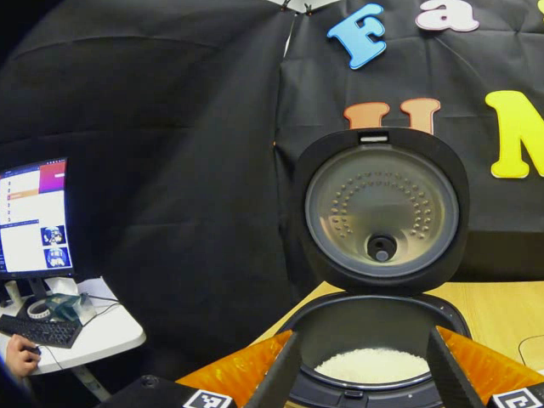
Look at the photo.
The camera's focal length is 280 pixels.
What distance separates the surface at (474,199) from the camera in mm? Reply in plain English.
575 millimeters or so.
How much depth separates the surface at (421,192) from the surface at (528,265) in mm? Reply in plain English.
Just about 198 millimeters.
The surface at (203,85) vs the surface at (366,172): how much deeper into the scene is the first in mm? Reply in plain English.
Roughly 592 millimeters farther from the camera.
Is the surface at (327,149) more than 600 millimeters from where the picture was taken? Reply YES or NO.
NO.
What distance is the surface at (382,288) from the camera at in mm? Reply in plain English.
The camera is 321 millimeters from the surface at (382,288).
